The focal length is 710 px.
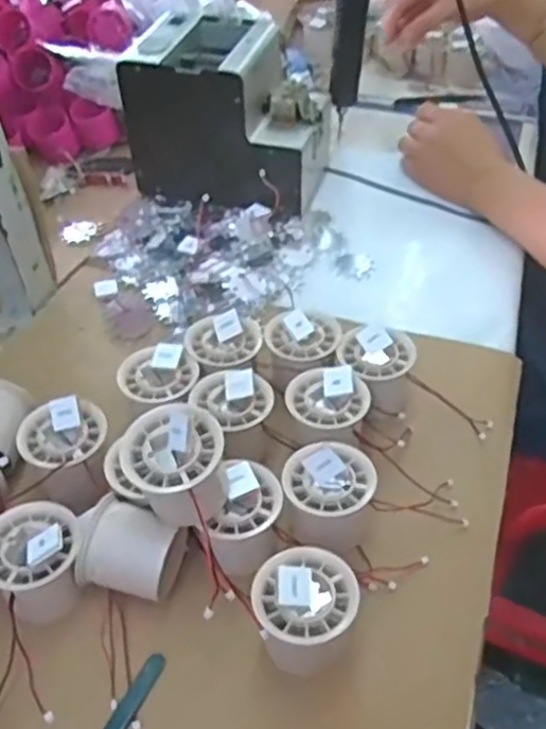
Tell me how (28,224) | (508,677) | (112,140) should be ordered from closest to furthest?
(28,224)
(112,140)
(508,677)

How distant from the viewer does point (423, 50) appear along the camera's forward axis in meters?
0.987

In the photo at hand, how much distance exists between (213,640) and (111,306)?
0.317 metres

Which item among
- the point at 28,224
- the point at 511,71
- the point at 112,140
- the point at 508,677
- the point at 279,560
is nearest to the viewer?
the point at 279,560

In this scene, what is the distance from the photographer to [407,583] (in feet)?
1.404

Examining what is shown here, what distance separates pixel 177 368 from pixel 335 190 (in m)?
0.359

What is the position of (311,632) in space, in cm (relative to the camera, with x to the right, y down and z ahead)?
(2.0, 14.1, 36.8)

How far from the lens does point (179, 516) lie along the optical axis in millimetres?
406

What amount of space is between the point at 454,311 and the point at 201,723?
0.408m

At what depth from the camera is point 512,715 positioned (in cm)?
106.1

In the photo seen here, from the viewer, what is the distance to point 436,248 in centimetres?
69.8

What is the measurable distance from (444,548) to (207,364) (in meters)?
0.206

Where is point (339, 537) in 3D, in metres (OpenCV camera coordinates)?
(0.043, 0.111, 0.450)

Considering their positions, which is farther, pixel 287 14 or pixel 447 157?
pixel 287 14

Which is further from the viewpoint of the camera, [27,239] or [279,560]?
[27,239]

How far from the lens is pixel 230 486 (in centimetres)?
42.3

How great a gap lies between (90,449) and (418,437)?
226 mm

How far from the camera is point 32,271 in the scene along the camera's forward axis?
0.619 m

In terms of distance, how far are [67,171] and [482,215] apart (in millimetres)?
455

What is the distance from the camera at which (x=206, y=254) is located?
2.230 feet

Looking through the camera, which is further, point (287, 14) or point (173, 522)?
point (287, 14)

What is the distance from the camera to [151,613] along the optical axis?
0.419 metres

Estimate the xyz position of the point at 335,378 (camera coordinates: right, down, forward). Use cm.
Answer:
(4.3, 1.0, 48.9)
